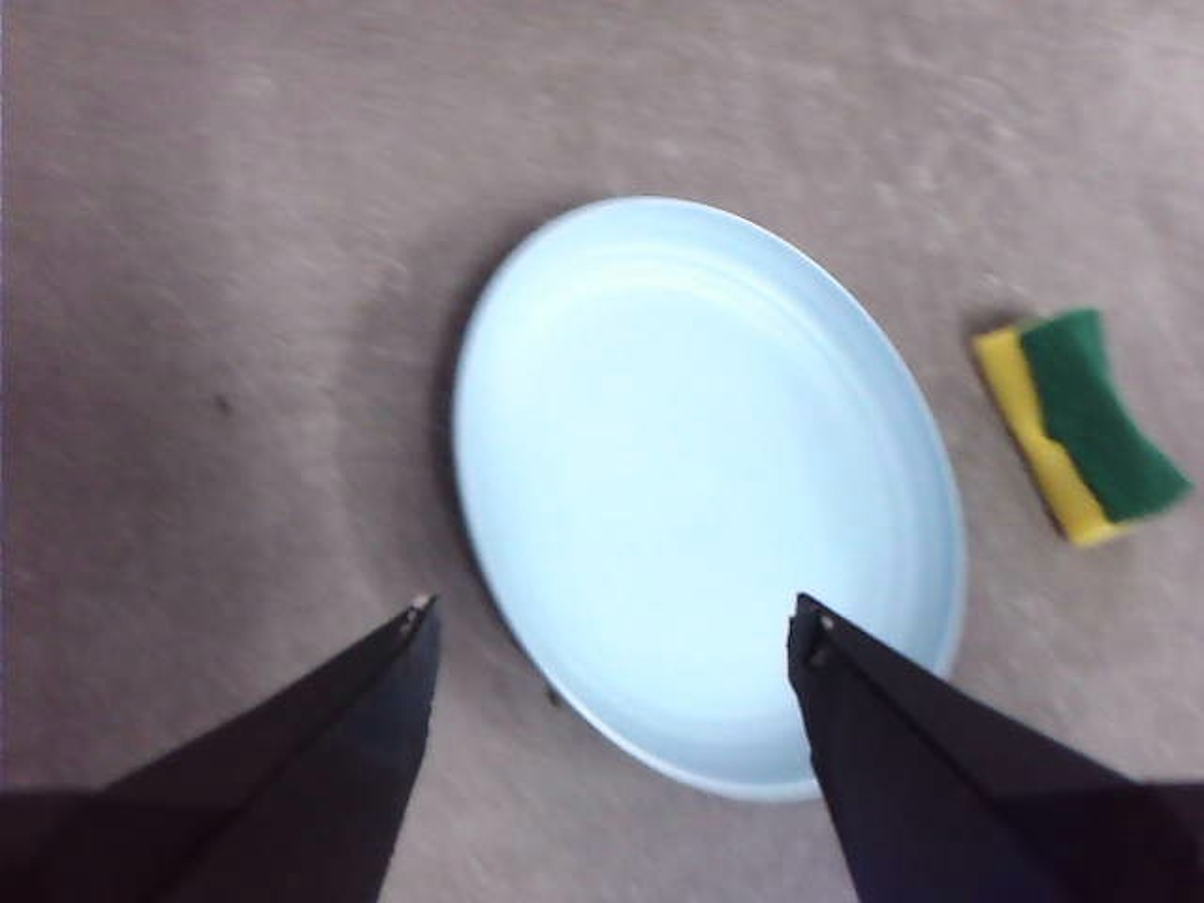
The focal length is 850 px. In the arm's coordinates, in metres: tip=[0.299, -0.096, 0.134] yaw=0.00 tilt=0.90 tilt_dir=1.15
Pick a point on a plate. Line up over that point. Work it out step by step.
Plate: pixel (697, 441)
Spot straight below the gripper: (403, 727)
Offset right in the picture ≈ 0.095 m
Offset up in the picture ≈ 0.104 m
Picture right, in the arm's axes = (cos(yaw), sin(yaw)) = (cos(0.00), sin(0.00)) = (1.000, 0.000)
Picture up, in the arm's axes = (-sin(yaw), cos(yaw)) = (0.000, 1.000)
Move = offset right * picture right + offset up * picture up = 0.095 * (1.000, 0.000) + 0.104 * (0.000, 1.000) = (0.095, 0.104) m
New position = tip + move = (0.299, -0.096) + (0.095, 0.104) = (0.394, 0.008) m
Distance to move = sqrt(0.095^2 + 0.104^2) = 0.141 m
Already lined up (within 0.02 m)? 0.141 >= 0.02, so no
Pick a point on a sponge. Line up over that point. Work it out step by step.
Sponge: pixel (1105, 478)
Spot straight below the gripper: (403, 727)
Offset right in the picture ≈ 0.286 m
Offset up in the picture ≈ 0.115 m
Picture right, in the arm's axes = (cos(yaw), sin(yaw)) = (cos(0.00), sin(0.00)) = (1.000, 0.000)
Picture up, in the arm's axes = (-sin(yaw), cos(yaw)) = (0.000, 1.000)
Move = offset right * picture right + offset up * picture up = 0.286 * (1.000, 0.000) + 0.115 * (0.000, 1.000) = (0.286, 0.115) m
New position = tip + move = (0.299, -0.096) + (0.286, 0.115) = (0.585, 0.019) m
Distance to move = sqrt(0.286^2 + 0.115^2) = 0.308 m
Already lined up (within 0.02 m)? 0.308 >= 0.02, so no
